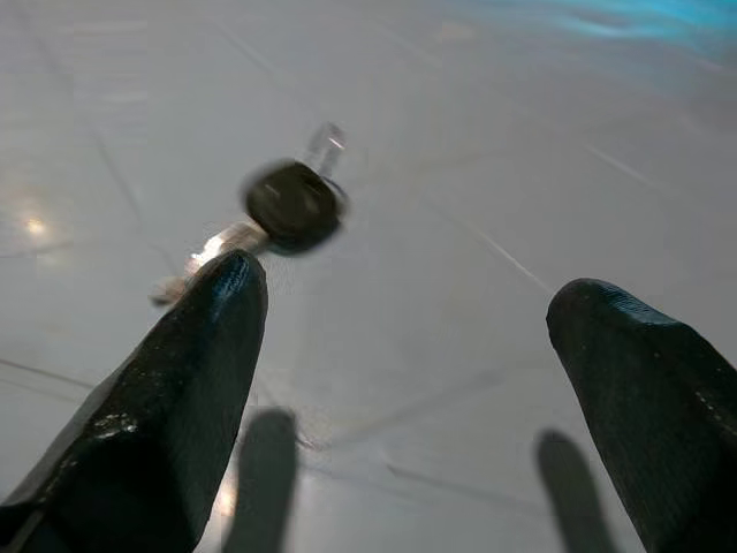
Operator: Please tell me the depth of point (32, 45) as seen from the camera. Give it in cm. Answer in a sentence.
Robot: It's roughly 32.6 cm from the lens.
Operator: What's the length of the vector from point (32, 45) to point (356, 259) in cm? Answer in a sentence.
Robot: I'd say 30.7 cm.
Operator: Give me the depth of point (251, 429). Give it in cm. Answer in a sentence.
Robot: I'd say 13.7 cm.
Operator: Find the distance between point (659, 514) and point (625, 317). Give it in cm. Tell me briefly.
Robot: Best guess: 3.0 cm.
Operator: Please estimate how far point (387, 189) lies from point (319, 280). Give it in cm. Answer in a sentence.
Robot: My estimate is 6.9 cm.
Operator: Camera-to-point (319, 280) range in cm? Tell me briefly.
Robot: Somewhere near 18.1 cm.
Operator: For my depth test, please say which of point (356, 259) and point (387, 189) is the farther object. Answer in a sentence.
Robot: That would be point (387, 189).
Operator: I'd like the distance from the camera to point (625, 317). Give it in cm. Tell me briefly.
Robot: About 7.8 cm.
